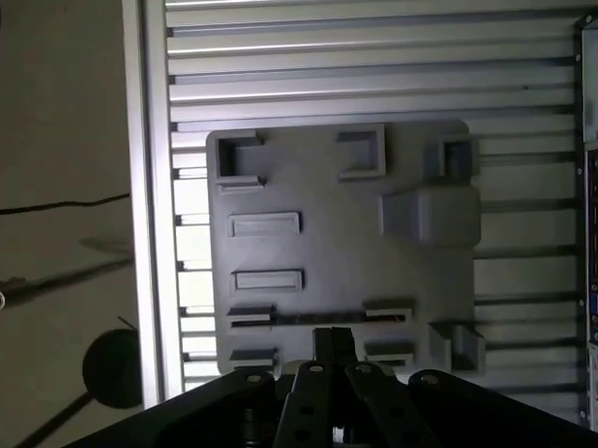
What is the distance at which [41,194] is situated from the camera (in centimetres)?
115.6

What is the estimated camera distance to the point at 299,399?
0.10m

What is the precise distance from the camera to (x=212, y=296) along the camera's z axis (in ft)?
1.08

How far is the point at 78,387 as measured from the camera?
3.835 feet

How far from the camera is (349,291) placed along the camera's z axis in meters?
0.32

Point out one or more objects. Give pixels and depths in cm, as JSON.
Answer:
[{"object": "grey moulded-plastic fixture tray", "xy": [339, 240], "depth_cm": 31.6}]

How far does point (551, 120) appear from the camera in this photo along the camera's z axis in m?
0.32

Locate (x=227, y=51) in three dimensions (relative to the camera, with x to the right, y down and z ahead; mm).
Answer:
(-61, -145, 323)

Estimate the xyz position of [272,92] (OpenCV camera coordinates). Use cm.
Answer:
(-2.2, -11.0, 32.2)

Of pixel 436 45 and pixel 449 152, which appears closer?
pixel 449 152

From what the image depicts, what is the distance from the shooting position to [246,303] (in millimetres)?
318

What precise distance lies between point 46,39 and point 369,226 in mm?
1289

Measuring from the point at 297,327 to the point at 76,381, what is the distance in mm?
1160

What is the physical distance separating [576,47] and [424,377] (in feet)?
1.10

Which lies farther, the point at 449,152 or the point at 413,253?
the point at 413,253

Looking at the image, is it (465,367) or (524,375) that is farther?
(524,375)

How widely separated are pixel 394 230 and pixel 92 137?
112.8cm

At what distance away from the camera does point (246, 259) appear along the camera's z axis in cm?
31.7
